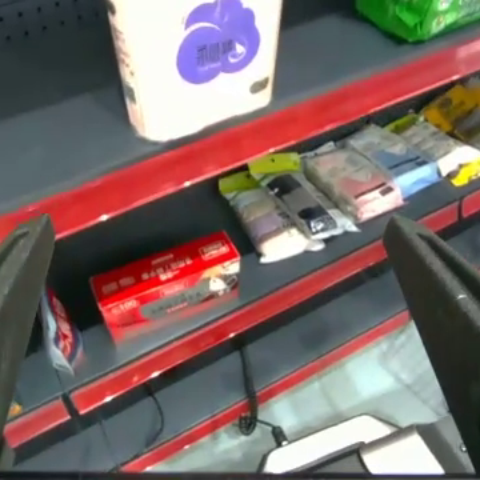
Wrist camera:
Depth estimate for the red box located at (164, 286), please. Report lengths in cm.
68.1 cm
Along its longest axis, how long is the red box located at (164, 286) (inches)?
9.1 in
